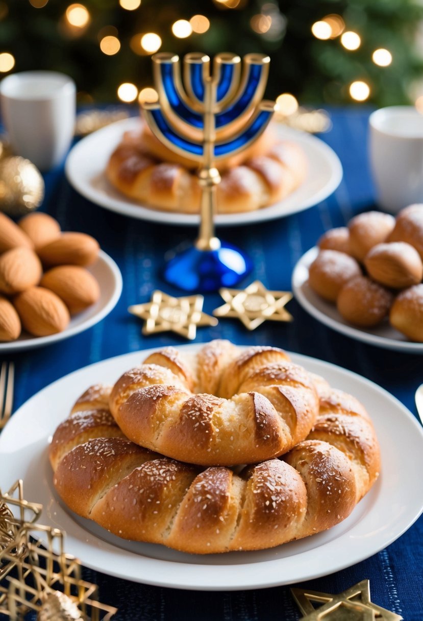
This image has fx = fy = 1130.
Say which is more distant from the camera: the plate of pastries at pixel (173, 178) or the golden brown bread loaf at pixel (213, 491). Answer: the plate of pastries
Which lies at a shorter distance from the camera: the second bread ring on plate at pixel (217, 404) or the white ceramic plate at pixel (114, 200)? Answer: the second bread ring on plate
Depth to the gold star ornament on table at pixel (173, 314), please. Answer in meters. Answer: 0.936 meters
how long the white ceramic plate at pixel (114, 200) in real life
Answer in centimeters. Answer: 27.0 centimeters
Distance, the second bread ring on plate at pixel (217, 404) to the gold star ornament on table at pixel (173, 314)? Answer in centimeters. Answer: 24.0 centimeters
